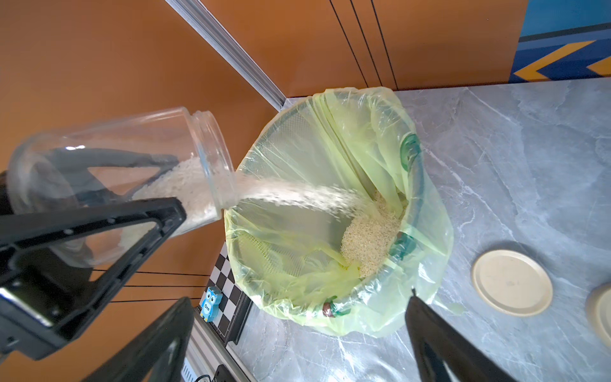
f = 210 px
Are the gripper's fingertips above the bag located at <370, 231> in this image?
nope
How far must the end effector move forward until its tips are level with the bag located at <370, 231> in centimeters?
26.4 centimetres
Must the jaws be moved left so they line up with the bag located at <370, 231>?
nope
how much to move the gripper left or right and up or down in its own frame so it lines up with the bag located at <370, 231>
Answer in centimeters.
13.1 centimetres right, 16.3 centimetres down
